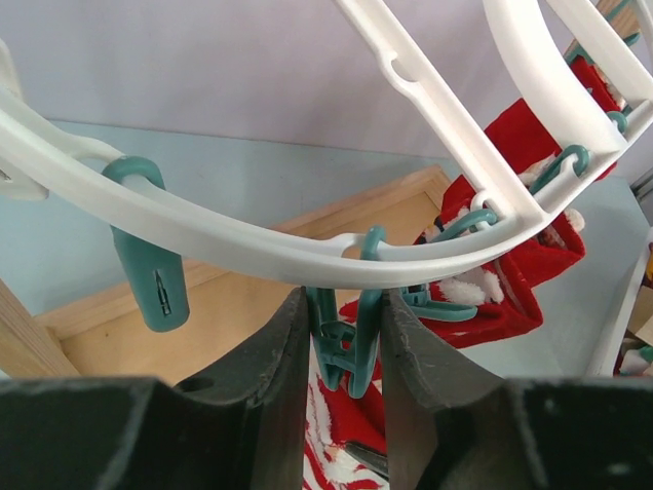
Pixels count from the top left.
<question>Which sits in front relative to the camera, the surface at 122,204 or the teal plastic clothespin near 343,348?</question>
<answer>The surface at 122,204.</answer>
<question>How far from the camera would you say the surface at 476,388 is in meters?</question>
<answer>Roughly 0.070 m.</answer>
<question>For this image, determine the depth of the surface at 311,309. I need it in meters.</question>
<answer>Roughly 0.138 m.</answer>
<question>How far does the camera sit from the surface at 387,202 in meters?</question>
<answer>Roughly 0.672 m.</answer>
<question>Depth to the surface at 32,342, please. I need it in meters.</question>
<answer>Roughly 0.271 m.</answer>
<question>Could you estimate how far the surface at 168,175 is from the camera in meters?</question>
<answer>Roughly 0.641 m.</answer>
